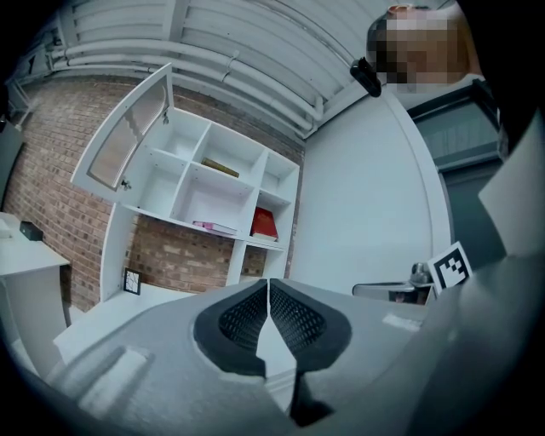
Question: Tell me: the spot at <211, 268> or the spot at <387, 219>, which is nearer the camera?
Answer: spot at <387, 219>

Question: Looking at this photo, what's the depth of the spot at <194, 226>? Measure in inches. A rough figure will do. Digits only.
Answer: 23

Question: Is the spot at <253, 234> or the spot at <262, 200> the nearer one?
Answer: spot at <253, 234>

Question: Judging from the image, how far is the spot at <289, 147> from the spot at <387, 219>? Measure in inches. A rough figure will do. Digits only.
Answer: 49

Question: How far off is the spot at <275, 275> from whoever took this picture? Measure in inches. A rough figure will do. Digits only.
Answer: 32

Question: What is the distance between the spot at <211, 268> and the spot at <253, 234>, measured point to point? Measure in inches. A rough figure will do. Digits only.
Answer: 17

